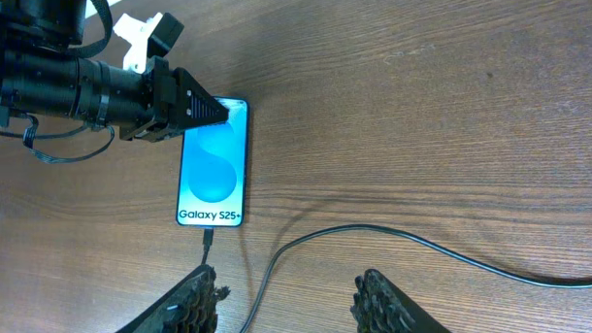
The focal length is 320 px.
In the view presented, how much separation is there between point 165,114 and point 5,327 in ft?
2.009

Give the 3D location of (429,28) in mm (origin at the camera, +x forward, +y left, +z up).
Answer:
(316, -133, 138)

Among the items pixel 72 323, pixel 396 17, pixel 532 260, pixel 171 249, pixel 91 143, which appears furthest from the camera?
pixel 91 143

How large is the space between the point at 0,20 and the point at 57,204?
1.499 feet

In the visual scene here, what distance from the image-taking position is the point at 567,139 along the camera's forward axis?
0.248 m

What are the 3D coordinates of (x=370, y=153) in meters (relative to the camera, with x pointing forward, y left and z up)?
(0.319, -0.074, 0.013)

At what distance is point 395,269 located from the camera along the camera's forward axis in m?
0.287

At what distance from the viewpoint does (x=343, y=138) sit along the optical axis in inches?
13.21

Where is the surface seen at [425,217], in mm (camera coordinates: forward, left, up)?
(284, -116, -46)

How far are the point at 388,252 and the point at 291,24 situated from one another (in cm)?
29.5

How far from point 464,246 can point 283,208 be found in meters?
0.178

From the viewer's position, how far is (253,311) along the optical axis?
1.130 ft

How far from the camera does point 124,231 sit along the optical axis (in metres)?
0.470

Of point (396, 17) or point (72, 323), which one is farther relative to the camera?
point (72, 323)

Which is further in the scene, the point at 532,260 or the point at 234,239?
the point at 234,239

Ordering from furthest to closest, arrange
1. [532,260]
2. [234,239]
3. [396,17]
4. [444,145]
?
[234,239], [396,17], [444,145], [532,260]

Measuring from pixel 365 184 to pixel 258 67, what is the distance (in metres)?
0.211

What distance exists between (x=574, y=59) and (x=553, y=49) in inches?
0.67

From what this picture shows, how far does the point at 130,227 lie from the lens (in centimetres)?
46.5

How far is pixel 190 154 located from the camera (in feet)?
1.191

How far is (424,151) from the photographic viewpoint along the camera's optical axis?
11.61 inches

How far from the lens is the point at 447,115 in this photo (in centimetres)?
29.2

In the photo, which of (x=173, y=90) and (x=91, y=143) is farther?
(x=91, y=143)
